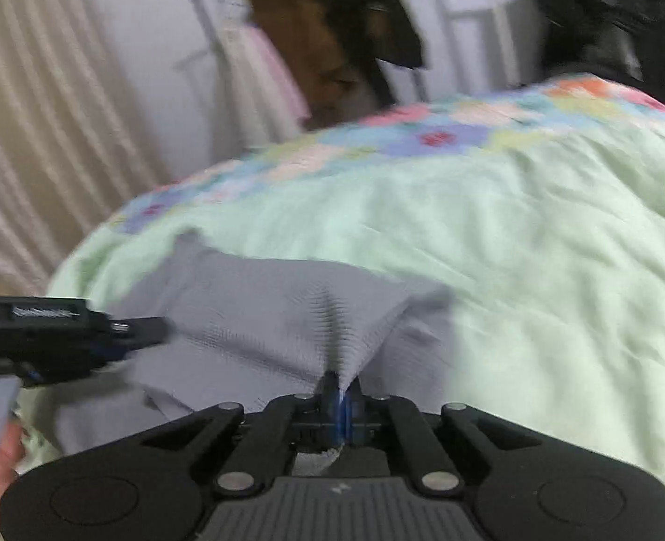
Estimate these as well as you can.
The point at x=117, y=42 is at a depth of 1081 mm.
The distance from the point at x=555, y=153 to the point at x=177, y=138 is 1544 mm.
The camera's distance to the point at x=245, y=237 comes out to 360 mm.
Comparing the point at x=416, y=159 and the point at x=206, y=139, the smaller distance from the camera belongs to the point at x=416, y=159.
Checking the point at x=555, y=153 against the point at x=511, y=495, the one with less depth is the point at x=511, y=495.
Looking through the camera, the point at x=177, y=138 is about 1406 mm away.
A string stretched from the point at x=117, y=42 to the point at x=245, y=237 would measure 1493 mm.
